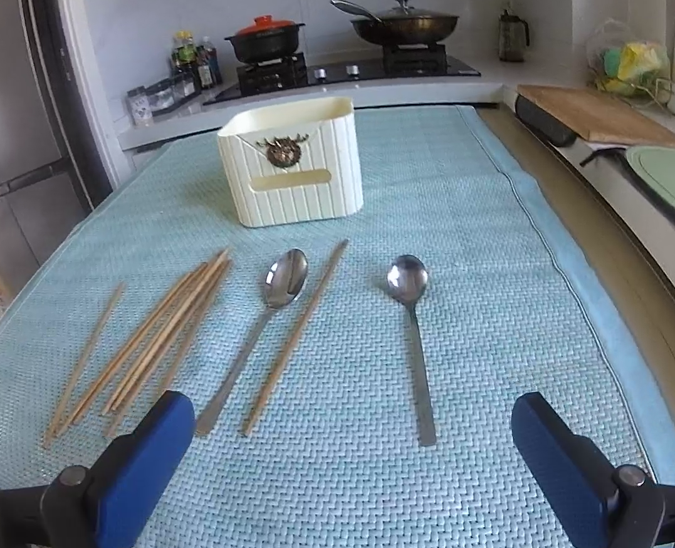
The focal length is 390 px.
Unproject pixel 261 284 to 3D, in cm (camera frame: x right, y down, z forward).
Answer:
(-7.7, 1.0, 38.4)

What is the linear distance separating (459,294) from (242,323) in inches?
7.68

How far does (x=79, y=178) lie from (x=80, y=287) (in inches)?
28.15

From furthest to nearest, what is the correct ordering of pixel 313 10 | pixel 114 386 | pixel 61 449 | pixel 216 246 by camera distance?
pixel 313 10 → pixel 216 246 → pixel 114 386 → pixel 61 449

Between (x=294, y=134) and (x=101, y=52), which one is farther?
(x=101, y=52)

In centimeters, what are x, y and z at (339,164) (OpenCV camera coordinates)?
(0.2, -12.3, 42.0)

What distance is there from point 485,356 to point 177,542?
0.257 meters

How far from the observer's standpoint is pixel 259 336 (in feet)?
1.067

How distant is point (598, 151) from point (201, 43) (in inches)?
52.96

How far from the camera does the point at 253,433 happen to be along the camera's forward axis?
0.820ft

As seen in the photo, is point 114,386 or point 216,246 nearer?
point 114,386

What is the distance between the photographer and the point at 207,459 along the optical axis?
0.234m

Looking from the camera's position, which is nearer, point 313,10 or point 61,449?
point 61,449

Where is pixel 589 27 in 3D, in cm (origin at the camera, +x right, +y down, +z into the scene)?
(63.5, -63.8, 67.4)

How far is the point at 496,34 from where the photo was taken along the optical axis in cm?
111.6

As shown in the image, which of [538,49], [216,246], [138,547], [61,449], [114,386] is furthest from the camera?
[538,49]

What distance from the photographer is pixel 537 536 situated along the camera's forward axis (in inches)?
6.30

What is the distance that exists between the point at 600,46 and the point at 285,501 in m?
1.075

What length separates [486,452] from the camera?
213 mm

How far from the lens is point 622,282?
307mm

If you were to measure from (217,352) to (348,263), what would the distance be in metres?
0.157

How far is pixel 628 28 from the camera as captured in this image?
0.608 metres

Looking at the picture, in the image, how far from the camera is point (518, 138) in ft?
2.067
